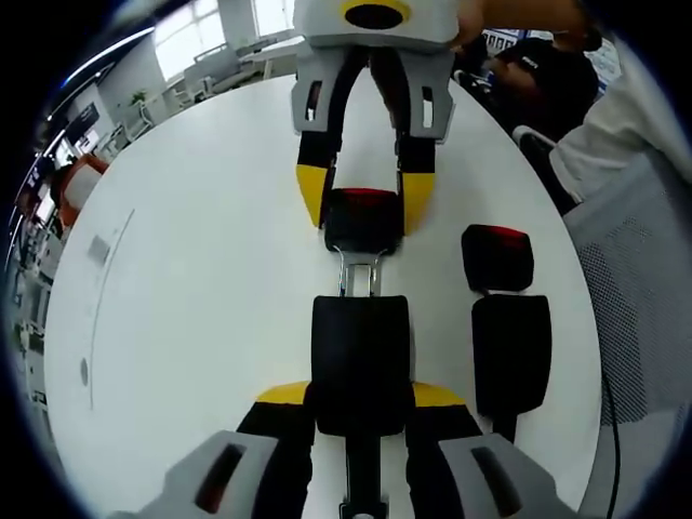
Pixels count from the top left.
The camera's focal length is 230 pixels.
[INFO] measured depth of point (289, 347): 130 mm
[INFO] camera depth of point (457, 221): 170 mm
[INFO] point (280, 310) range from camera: 140 mm
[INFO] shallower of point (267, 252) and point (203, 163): Point (267, 252)
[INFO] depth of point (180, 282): 148 mm
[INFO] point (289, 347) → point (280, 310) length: 25 mm
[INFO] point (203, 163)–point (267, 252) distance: 188 mm
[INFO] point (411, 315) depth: 138 mm
